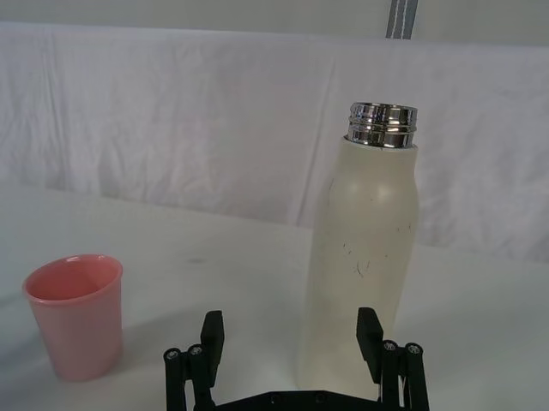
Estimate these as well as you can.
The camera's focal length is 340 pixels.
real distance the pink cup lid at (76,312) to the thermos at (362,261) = 202 millimeters.
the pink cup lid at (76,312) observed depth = 238 millimeters.
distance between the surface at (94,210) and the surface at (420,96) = 579 millimeters.
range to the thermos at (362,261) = 205 millimeters.
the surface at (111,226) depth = 535 millimeters.
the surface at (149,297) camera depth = 375 millimeters.
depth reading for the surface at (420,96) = 531 millimeters.
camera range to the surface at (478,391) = 284 millimeters.
